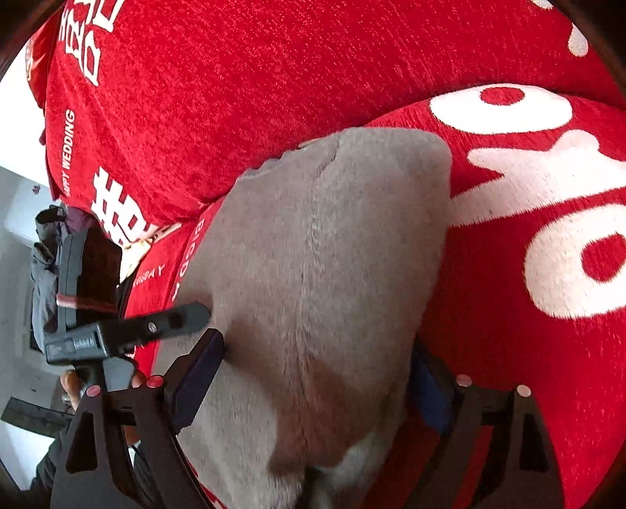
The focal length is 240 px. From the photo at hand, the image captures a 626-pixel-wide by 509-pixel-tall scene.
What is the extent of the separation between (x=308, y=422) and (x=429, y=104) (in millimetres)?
218

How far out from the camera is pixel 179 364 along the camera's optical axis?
0.081 metres

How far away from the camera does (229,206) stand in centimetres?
23.2

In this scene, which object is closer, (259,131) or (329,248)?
(329,248)

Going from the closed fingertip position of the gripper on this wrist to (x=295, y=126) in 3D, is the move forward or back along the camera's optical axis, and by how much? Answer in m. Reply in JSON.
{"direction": "forward", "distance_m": 0.071}

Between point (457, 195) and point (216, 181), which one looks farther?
point (216, 181)

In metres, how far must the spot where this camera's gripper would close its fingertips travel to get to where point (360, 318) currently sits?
0.044

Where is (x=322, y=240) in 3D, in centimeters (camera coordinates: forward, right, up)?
(11.7, 0.8, 1.3)

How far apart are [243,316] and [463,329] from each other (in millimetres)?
115

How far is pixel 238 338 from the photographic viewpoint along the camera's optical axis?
0.407ft

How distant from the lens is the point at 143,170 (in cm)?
30.1

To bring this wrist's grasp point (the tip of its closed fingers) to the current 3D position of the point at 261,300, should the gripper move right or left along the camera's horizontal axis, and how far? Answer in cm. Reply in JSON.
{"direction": "left", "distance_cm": 2.5}

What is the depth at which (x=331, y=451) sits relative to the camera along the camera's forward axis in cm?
7.8

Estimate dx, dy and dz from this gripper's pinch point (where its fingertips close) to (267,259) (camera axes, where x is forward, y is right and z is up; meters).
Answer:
(0.011, -0.024, 0.041)

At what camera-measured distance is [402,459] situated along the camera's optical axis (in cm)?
8.1

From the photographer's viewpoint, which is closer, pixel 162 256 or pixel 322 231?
pixel 322 231

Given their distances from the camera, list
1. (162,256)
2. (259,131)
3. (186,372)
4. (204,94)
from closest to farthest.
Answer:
(186,372)
(204,94)
(259,131)
(162,256)

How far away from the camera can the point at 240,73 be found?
14.6 centimetres

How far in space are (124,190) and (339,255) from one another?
0.545 meters

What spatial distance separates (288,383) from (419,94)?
214mm

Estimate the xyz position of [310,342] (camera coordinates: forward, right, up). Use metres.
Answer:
(0.097, 0.002, -0.031)

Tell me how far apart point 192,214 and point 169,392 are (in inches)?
17.24

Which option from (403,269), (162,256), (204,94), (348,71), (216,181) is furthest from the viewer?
(162,256)

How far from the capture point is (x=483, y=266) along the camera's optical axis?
0.097m

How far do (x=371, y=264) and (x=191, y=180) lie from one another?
302 mm

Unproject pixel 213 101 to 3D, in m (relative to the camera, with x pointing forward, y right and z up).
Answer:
(0.175, -0.087, 0.155)

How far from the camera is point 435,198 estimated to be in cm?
10.5
